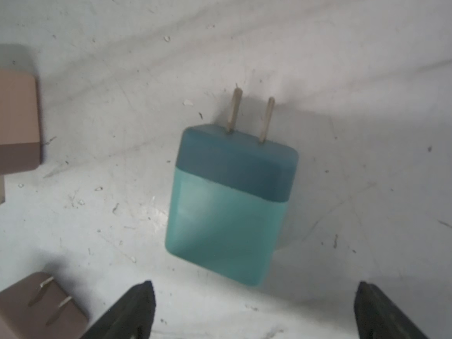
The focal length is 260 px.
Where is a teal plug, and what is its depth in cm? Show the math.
Location: (234, 174)
Opposite edges: (175, 169), (289, 198)
Size in pixels = √((289 − 175)² + (198 − 169)²) = 118 px
True size ≈ 4.1 cm
Depth = focal length × true size ÷ size in pixels = 260 × 4.1 ÷ 118 = 9.0 cm
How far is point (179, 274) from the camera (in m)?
0.125
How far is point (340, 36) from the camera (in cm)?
9.8
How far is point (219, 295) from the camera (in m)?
0.122
